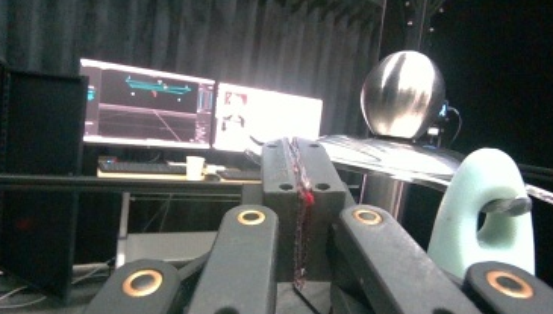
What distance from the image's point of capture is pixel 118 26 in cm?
170.6

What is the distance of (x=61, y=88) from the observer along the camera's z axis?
1324mm

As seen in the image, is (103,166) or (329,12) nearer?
(103,166)

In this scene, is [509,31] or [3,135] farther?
[3,135]

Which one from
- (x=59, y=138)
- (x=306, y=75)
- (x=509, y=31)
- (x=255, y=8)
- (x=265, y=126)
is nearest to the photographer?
(x=509, y=31)

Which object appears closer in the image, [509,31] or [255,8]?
[509,31]

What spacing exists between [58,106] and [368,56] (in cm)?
210.5

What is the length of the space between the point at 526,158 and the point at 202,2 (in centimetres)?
173.8

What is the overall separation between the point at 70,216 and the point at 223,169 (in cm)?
70.3

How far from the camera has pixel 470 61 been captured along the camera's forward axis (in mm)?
1330

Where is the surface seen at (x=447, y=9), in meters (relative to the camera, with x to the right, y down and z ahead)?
(0.721, -0.621, 1.416)

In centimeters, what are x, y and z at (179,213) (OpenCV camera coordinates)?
(-56.9, 32.8, 190.1)

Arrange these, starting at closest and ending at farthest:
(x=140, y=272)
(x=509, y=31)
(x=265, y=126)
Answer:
(x=140, y=272) → (x=509, y=31) → (x=265, y=126)

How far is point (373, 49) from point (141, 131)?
74.37 inches

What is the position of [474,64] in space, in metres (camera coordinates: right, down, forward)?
(0.771, -0.361, 1.314)

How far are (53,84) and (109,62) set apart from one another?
26.1 cm

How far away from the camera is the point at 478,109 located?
4.272ft

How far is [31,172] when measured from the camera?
139.9 cm

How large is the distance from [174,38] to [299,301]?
165.8 centimetres

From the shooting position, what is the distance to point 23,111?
1.409 meters

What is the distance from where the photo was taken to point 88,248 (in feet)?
5.887

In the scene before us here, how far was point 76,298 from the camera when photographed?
1.620m

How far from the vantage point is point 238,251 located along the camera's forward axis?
0.204 ft
